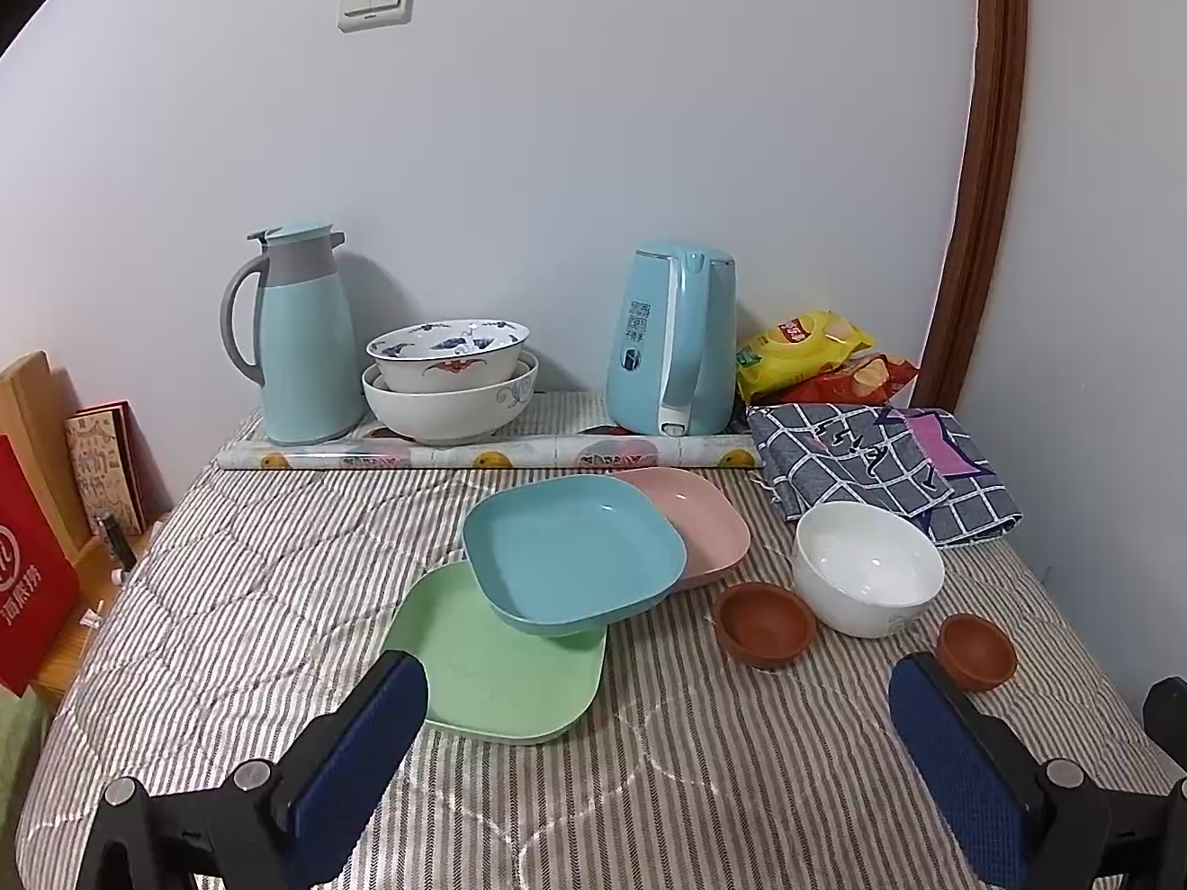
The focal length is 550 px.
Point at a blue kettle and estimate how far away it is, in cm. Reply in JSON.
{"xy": [670, 365], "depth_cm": 50.0}
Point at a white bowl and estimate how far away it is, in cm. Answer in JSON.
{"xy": [866, 569], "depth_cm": 43.3}
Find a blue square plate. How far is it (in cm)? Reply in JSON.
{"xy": [576, 552], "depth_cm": 39.3}
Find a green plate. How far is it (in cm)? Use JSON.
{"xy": [500, 682], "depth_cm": 33.3}
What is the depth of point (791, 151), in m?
0.583
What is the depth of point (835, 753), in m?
0.311
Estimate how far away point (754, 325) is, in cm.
70.8
